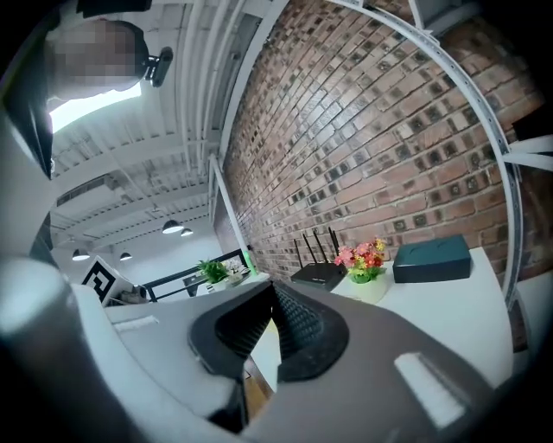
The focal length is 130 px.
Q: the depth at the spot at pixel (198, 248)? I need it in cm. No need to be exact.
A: 428 cm.
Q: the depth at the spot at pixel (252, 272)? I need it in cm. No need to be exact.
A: 102 cm.
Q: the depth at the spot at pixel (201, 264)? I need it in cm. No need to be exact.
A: 84 cm.
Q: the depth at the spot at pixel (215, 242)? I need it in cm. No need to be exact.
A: 463 cm.
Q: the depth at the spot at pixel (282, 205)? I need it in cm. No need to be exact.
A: 97 cm.
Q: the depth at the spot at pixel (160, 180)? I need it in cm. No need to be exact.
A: 217 cm.
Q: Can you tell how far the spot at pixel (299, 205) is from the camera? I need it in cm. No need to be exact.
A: 81 cm.
